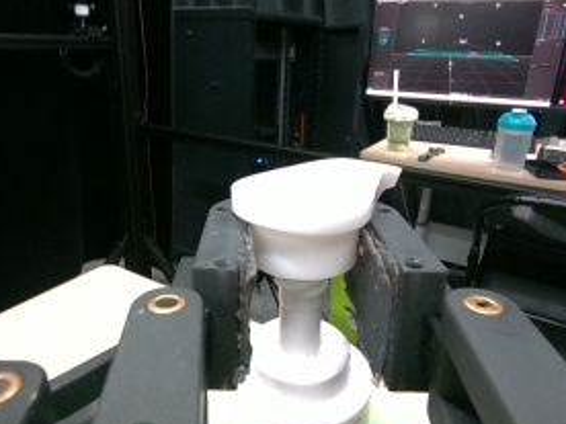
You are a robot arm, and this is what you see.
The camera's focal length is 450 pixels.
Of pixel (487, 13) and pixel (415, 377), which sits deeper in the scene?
Pixel (487, 13) is deeper.
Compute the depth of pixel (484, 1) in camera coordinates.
Looks like 56 inches.
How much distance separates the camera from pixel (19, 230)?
Roughly 59 inches from the viewpoint.
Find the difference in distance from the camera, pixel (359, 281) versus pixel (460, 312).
About 1 inch further away.
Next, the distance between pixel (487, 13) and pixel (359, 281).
64 inches or so.
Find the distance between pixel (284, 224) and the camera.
Depth: 3 inches.
